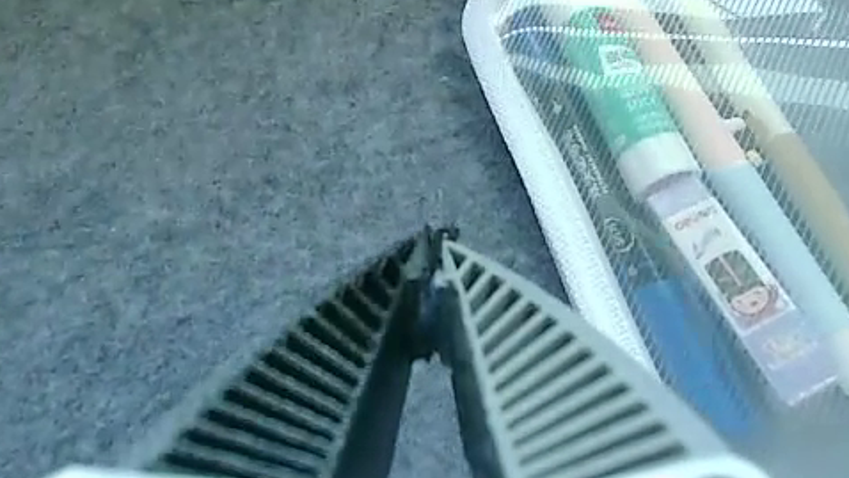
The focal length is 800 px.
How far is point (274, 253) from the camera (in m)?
0.242
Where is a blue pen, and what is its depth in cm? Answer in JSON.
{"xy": [682, 333], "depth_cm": 20.5}
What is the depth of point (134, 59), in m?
0.301
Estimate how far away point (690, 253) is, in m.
0.216
